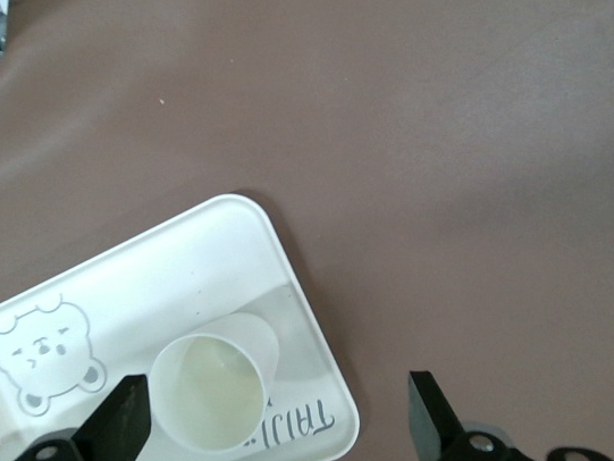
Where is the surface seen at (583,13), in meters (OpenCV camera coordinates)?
(0.188, -0.148, 0.292)

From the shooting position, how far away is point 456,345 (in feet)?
1.073

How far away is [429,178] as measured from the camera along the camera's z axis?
0.319 metres

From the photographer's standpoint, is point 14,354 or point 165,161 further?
point 14,354

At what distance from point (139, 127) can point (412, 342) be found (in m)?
0.273

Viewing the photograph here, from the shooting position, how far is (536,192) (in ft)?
1.009

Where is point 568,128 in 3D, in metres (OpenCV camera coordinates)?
(0.181, -0.071, 0.300)

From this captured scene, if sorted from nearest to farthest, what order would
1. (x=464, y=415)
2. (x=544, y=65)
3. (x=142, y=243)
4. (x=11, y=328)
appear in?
(x=544, y=65), (x=464, y=415), (x=142, y=243), (x=11, y=328)

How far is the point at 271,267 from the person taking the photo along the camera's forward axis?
0.342m

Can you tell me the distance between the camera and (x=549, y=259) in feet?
1.019

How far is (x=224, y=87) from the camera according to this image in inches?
13.27

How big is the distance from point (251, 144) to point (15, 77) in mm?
214

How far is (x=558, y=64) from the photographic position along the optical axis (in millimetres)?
297

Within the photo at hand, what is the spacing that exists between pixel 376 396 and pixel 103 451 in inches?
10.14

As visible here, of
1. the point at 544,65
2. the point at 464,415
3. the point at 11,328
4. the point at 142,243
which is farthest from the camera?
the point at 11,328

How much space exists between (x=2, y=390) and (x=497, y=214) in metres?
0.446

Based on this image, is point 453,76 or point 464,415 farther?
point 464,415

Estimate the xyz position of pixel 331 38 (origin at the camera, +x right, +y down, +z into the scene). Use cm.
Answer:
(1.8, -14.2, 32.0)

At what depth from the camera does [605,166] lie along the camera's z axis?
0.980ft

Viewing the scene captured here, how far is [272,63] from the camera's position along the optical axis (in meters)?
0.329

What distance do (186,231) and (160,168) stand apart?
0.055 metres

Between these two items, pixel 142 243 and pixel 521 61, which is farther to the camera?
pixel 142 243

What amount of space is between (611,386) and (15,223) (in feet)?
1.604
